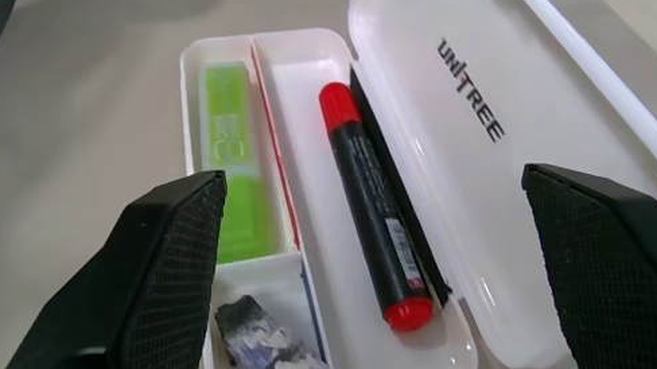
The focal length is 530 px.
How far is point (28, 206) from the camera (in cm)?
21.7
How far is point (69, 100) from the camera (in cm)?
25.9
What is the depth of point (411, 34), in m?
0.23
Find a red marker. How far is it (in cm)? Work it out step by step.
Location: (377, 205)
Opposite edges: (353, 213), (394, 199)
Size in the image = √((394 - 353)² + (213 - 199)²) = 43 px
Physical size ≈ 1.6 cm
Distance from the camera = focal length × physical size / size in the image = 530 × 1.6 / 43 = 19.7 cm
